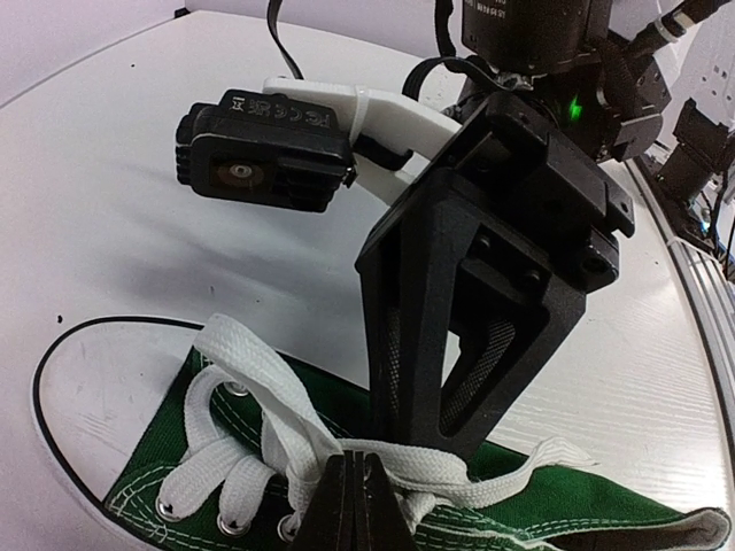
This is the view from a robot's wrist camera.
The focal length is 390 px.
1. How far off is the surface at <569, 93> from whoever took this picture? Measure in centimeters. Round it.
About 15 cm
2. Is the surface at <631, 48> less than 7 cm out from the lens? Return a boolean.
False
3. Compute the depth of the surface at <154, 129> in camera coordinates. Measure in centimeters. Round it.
About 27 cm
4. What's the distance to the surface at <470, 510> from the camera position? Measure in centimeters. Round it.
About 10 cm
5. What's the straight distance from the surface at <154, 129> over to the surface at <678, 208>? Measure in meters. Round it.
About 0.56 m
